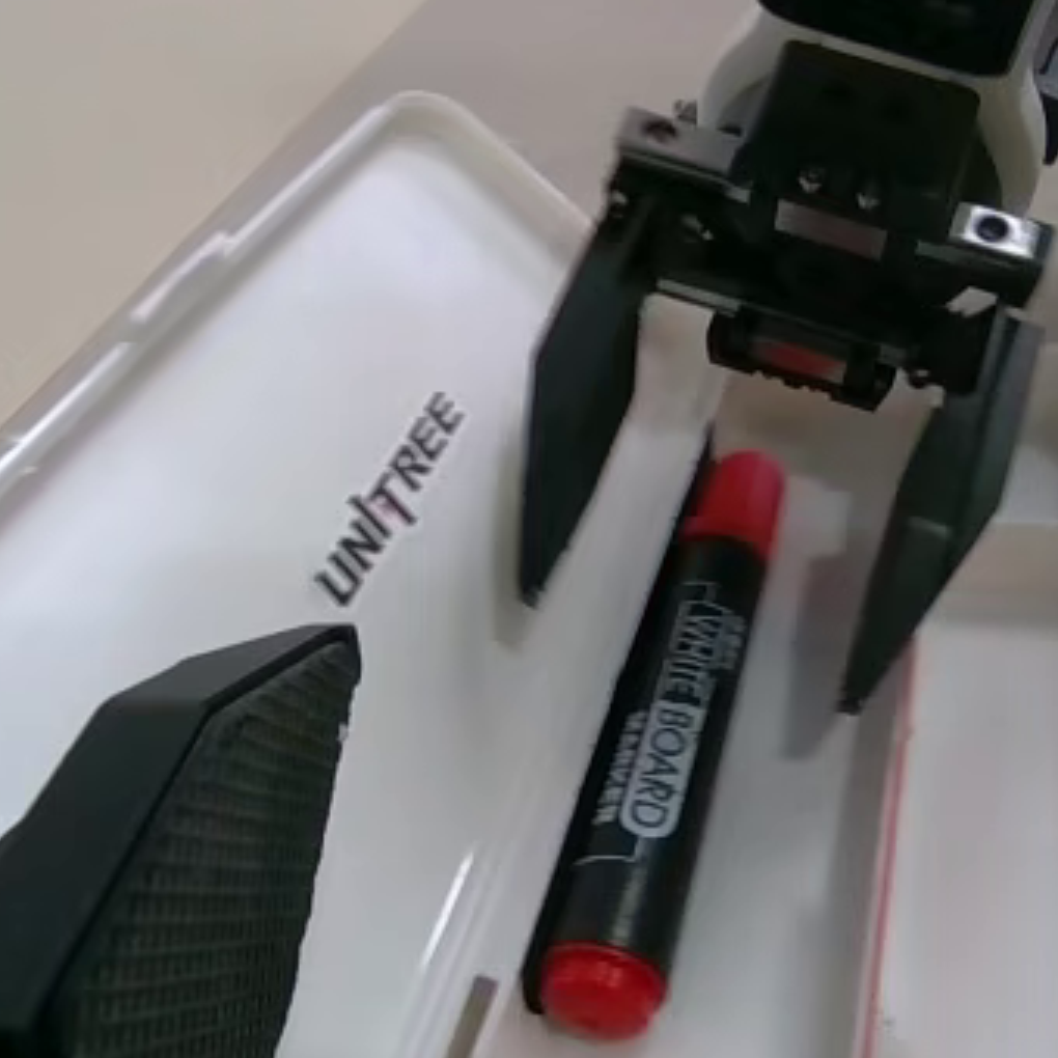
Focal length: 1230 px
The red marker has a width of 1.9 centimetres.
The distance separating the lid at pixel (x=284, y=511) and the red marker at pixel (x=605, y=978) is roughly 8.8 centimetres.
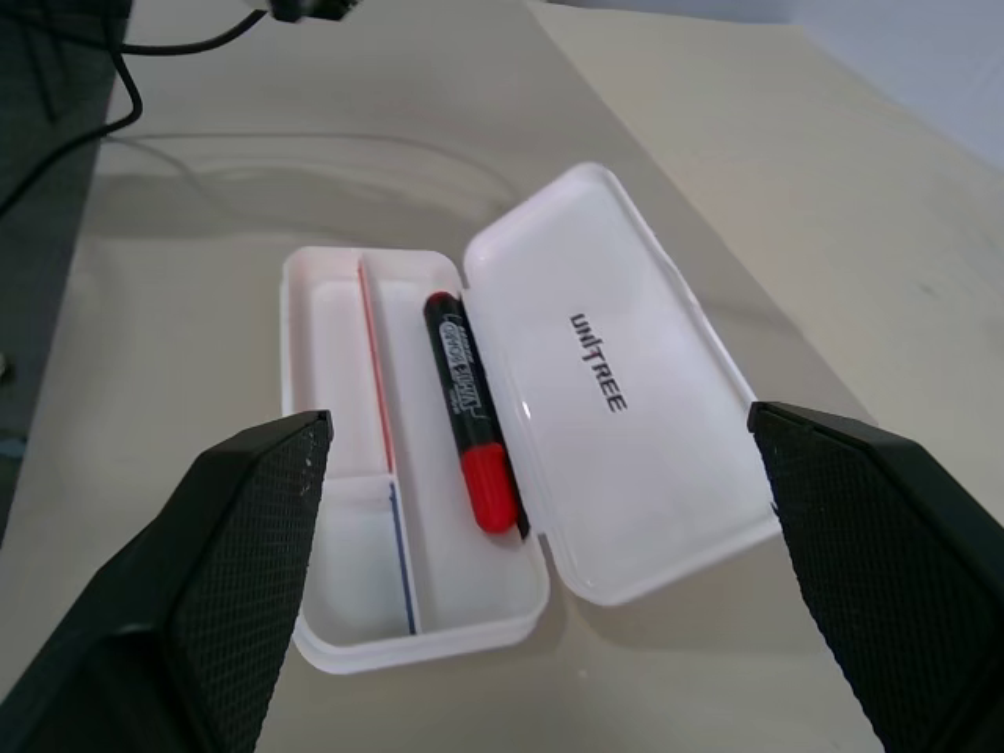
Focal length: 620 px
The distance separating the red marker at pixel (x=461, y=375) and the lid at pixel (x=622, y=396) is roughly 6.8 centimetres.
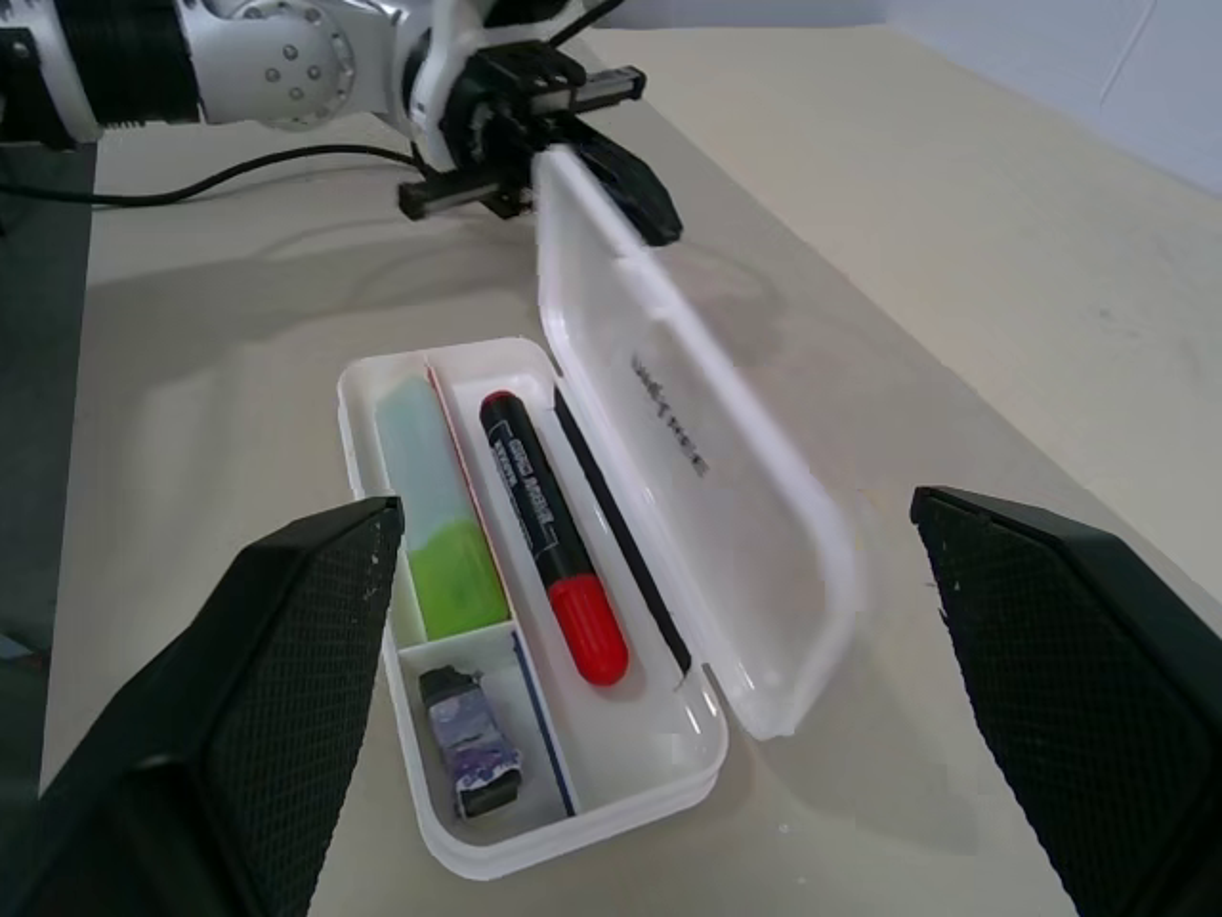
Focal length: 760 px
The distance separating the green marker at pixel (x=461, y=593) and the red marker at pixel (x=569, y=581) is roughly 3.4 centimetres.
